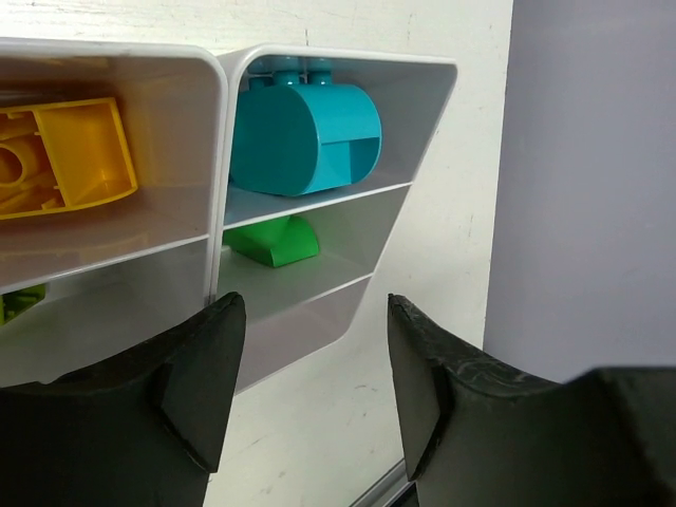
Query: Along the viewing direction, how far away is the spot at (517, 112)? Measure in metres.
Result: 0.492 metres
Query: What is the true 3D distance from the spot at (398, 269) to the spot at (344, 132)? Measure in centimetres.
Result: 25.8 centimetres
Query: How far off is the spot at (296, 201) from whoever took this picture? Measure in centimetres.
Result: 15.2 centimetres
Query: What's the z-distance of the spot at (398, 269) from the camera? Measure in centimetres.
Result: 38.6 centimetres
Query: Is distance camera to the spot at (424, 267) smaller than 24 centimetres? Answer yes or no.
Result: no
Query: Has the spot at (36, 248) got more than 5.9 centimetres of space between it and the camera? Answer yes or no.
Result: yes
